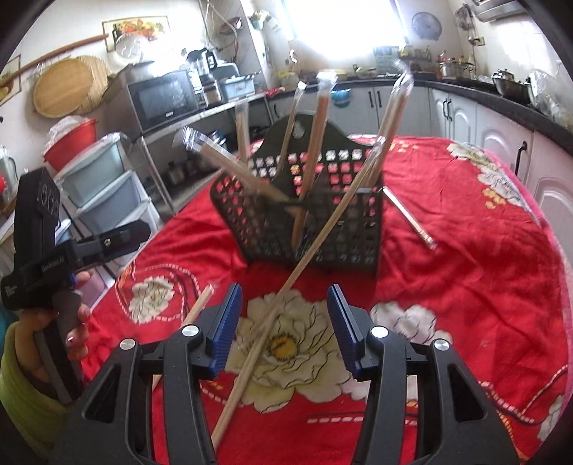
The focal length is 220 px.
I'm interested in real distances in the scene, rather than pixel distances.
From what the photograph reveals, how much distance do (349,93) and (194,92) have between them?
3.311ft

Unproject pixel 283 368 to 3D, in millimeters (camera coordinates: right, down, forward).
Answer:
(-1, 117, 168)

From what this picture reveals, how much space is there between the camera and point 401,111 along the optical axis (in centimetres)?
11.3

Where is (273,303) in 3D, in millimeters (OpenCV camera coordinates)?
(-9, 60, 185)

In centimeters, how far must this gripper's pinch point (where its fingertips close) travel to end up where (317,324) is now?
8.8

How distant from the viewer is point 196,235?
381mm

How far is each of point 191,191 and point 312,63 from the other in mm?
1682

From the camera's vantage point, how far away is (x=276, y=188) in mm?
230

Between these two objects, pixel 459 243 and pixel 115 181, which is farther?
pixel 115 181

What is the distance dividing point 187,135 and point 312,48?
7.208 feet

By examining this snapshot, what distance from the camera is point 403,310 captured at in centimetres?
17.8

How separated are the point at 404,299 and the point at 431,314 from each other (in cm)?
3.3

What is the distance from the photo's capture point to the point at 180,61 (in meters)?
1.10

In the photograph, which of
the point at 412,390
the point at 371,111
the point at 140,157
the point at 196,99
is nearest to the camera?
the point at 412,390

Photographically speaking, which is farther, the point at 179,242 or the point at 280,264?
the point at 179,242

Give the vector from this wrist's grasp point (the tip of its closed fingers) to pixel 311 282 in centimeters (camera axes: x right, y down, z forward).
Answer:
(2.8, 1.6, 10.8)

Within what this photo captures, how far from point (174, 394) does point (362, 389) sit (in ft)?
0.49

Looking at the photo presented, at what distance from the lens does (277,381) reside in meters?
0.16

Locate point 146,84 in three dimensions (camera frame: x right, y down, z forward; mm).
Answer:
(-626, -685, 671)

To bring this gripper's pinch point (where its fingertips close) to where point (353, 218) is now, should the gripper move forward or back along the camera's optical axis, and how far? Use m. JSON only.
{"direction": "forward", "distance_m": 0.056}

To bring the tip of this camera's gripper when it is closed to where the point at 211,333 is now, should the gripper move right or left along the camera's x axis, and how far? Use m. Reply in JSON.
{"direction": "left", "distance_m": 0.030}

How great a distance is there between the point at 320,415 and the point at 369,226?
0.17m

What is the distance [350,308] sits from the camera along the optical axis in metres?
0.09

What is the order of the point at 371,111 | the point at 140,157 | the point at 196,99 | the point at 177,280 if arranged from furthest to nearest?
the point at 371,111
the point at 196,99
the point at 140,157
the point at 177,280

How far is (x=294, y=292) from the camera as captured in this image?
230 mm

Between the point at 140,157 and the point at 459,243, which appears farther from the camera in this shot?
the point at 140,157

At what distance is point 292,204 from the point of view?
0.20 m
